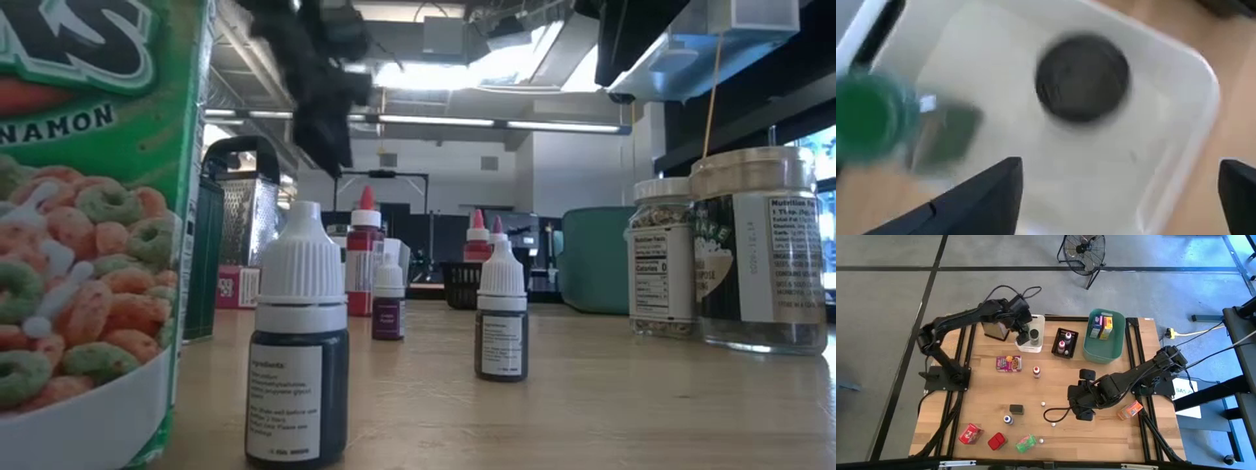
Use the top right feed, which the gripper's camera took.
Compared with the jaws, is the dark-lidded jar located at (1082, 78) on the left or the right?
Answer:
left
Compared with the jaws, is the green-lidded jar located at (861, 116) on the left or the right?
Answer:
left
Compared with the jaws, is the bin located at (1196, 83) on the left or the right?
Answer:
right
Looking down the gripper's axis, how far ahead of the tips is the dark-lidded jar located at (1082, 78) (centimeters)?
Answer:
6.3
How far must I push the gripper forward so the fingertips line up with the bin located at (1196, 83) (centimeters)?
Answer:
10.9
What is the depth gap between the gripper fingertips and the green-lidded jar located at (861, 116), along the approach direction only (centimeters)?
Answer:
5.4
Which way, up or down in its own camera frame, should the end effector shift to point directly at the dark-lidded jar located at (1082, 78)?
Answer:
up
